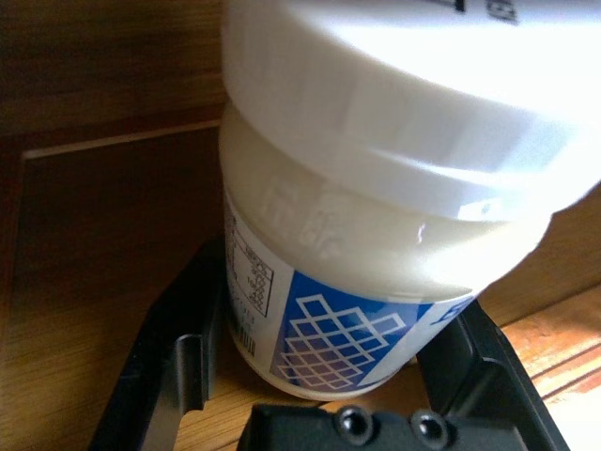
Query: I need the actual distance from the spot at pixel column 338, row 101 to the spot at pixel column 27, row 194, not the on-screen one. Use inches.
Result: 6 inches.
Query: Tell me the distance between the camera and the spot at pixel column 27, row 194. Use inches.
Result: 5 inches.
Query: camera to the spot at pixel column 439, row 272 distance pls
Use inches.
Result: 2 inches.
